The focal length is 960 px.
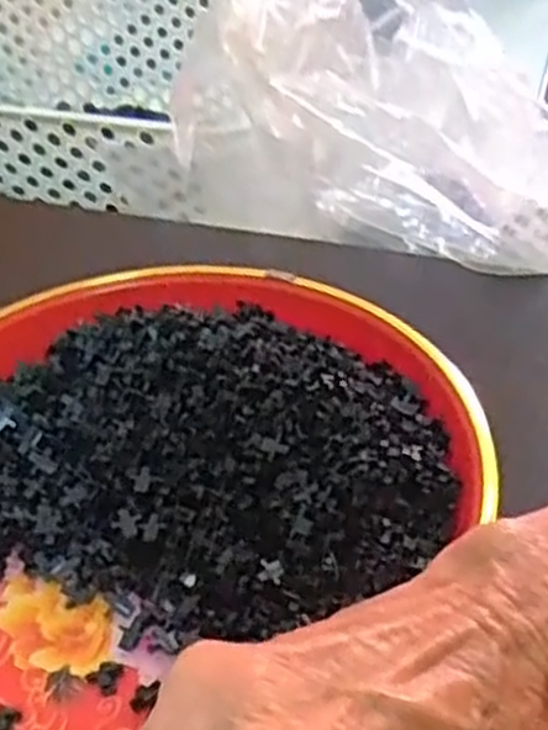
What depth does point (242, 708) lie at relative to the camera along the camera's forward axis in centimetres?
16.7

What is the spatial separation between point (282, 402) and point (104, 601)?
88 mm

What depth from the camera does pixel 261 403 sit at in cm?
33.1

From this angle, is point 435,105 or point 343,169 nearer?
point 343,169

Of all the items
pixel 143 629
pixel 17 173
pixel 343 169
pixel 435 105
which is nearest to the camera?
pixel 143 629

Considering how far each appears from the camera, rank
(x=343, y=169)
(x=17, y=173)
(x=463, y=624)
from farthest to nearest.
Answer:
(x=17, y=173)
(x=343, y=169)
(x=463, y=624)

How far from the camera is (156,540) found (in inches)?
12.42

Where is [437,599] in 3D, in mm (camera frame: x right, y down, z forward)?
(36, 52, 205)

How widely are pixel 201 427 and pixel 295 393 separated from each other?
0.034 m

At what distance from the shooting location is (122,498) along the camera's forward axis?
1.072 feet

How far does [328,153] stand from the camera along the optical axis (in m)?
0.427

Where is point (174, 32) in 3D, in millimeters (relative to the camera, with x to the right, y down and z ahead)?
(-70, -238, 734)

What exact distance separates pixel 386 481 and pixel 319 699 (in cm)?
15.1

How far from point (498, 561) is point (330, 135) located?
25.1 cm

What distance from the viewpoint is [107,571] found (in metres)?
0.316

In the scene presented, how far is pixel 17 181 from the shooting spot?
0.598 meters

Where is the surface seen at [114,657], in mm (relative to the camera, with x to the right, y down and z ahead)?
(-50, 91, 297)

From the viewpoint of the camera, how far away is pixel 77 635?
0.999ft

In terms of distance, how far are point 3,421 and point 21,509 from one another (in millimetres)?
34

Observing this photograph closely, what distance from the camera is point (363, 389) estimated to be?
0.339 meters

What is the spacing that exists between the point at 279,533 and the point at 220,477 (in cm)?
2.8

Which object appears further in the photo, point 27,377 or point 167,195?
point 167,195

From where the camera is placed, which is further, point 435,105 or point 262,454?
point 435,105
